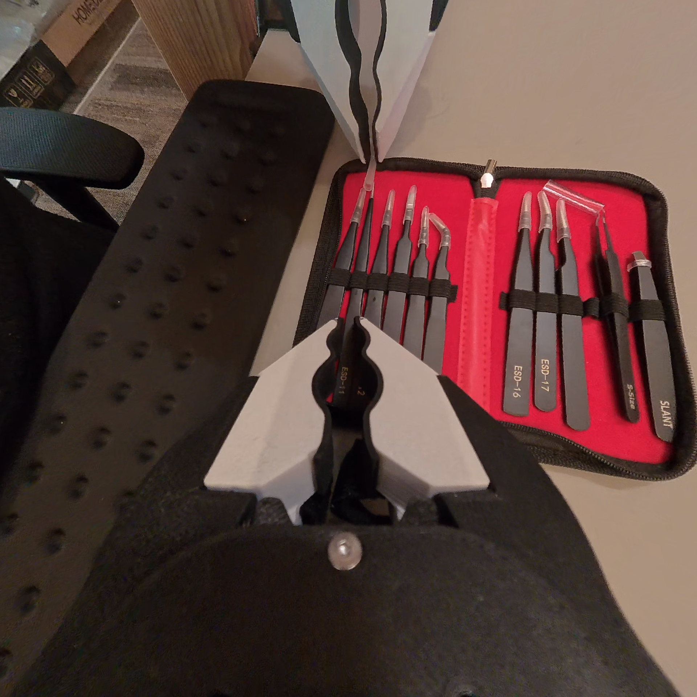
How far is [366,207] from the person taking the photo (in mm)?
179

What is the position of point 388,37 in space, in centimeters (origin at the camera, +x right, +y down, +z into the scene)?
(1.7, -13.3, 12.5)

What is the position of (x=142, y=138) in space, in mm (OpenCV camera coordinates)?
(-929, -945, 1316)

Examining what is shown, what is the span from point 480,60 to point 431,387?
26.5 cm

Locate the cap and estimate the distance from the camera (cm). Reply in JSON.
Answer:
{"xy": [369, 175], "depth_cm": 18.3}

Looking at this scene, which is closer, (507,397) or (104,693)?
(104,693)

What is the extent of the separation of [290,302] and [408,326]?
0.070 meters

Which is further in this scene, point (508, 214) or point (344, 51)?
point (508, 214)

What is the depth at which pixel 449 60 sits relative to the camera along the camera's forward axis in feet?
0.711

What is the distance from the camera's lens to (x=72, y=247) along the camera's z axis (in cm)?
19.5

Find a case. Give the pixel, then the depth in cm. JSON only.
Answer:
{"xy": [470, 305], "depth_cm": 15.5}

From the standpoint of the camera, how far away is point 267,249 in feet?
0.544

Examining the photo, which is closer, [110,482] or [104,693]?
[104,693]

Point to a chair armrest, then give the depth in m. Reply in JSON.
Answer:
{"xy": [56, 147], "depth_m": 0.334}

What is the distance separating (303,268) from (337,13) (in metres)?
0.109

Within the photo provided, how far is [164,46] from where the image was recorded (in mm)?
449

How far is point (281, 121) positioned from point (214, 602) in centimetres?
23.4

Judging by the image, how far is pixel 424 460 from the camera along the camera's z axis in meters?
0.069

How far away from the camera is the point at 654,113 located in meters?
0.188

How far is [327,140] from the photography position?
0.201 metres
